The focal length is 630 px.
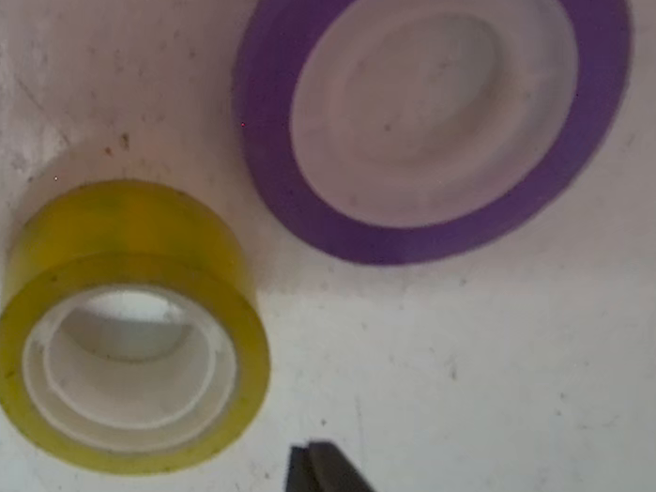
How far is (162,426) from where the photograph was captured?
0.379 ft

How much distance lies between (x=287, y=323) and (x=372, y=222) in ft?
0.10

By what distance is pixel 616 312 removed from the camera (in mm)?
147

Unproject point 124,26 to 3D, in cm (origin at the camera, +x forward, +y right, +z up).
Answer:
(8.6, -2.9, 3.0)

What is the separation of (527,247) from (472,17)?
0.152 ft

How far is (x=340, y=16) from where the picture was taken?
8.8cm

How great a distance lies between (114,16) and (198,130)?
23 mm

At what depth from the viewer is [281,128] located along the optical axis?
0.313 feet

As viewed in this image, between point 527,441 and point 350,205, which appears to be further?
point 527,441

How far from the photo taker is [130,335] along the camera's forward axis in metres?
0.12

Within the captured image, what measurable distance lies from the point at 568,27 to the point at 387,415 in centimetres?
8.3

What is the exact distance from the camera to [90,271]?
0.09 meters

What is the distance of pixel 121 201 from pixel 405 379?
0.241 ft

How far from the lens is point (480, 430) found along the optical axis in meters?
0.16

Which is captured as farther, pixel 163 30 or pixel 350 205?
pixel 350 205

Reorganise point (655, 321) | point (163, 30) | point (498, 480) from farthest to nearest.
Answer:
point (498, 480) > point (655, 321) > point (163, 30)

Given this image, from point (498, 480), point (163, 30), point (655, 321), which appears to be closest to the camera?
point (163, 30)

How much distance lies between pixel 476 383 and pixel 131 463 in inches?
2.87

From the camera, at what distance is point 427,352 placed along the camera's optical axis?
0.14 m

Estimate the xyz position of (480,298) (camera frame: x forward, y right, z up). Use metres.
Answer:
(0.137, 0.026, -0.008)

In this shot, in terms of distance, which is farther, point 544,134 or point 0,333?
point 544,134

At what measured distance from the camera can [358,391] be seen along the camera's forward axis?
0.15m

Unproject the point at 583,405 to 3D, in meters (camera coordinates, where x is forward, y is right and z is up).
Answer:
(0.162, 0.048, -0.028)
